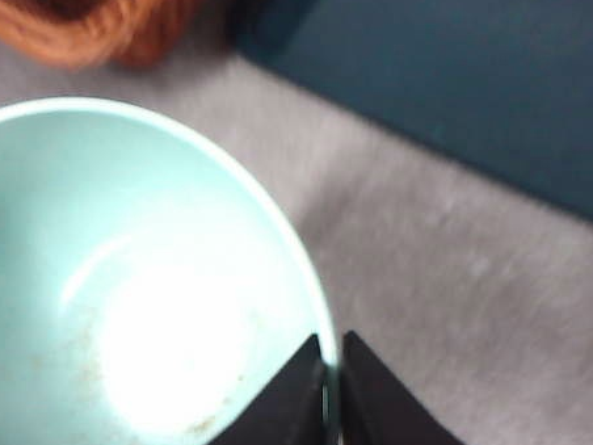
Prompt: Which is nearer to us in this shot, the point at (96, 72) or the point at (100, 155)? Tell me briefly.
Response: Going with the point at (100, 155).

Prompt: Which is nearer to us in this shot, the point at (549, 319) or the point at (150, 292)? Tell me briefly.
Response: Going with the point at (150, 292).

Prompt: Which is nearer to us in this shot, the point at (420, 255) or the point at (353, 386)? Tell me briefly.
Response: Going with the point at (353, 386).

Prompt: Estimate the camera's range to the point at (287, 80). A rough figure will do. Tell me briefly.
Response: 29 cm or so.

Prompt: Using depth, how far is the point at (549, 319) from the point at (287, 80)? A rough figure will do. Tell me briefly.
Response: The distance is about 16 cm.

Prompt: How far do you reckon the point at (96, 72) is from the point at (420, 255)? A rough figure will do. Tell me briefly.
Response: About 20 cm apart.

